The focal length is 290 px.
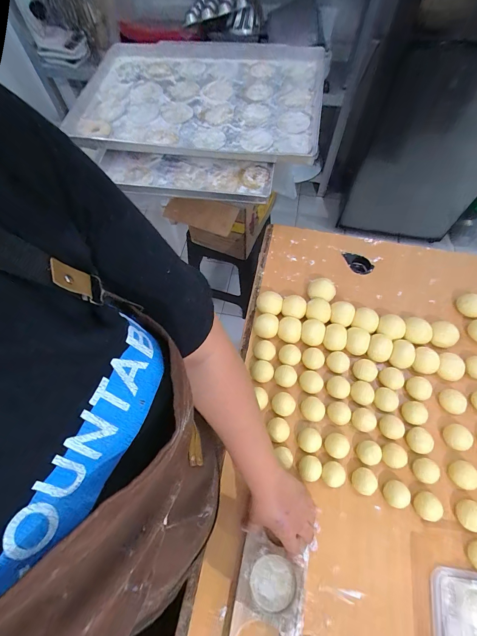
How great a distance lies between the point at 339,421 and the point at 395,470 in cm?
11.5

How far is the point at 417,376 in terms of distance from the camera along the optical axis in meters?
0.571

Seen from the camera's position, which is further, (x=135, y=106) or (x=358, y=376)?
(x=135, y=106)

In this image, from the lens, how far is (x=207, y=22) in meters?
1.122

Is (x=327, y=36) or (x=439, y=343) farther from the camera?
(x=327, y=36)

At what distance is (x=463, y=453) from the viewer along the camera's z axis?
20.41 inches

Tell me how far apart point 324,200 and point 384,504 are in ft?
5.632

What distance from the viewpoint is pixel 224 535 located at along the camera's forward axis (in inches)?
18.68

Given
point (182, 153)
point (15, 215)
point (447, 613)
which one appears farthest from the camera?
point (182, 153)

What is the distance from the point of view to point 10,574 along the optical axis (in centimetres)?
14.2

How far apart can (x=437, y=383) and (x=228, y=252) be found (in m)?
0.720

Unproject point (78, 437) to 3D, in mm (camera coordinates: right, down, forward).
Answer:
(-89, 66, 161)

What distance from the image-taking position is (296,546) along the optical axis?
1.392 ft

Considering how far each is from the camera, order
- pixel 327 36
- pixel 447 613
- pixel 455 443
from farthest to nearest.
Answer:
pixel 327 36
pixel 455 443
pixel 447 613

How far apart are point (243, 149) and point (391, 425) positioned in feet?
2.168

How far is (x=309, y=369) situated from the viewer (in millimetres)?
589

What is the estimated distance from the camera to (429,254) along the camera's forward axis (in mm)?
715

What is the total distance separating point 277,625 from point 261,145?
87.9 centimetres

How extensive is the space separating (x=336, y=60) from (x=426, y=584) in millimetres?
1572

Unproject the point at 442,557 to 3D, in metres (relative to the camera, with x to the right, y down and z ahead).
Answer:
(0.319, 0.374, 0.457)

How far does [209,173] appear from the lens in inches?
27.11

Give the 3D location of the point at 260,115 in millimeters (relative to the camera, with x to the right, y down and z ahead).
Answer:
(54, -504, 730)

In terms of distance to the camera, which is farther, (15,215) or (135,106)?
(135,106)
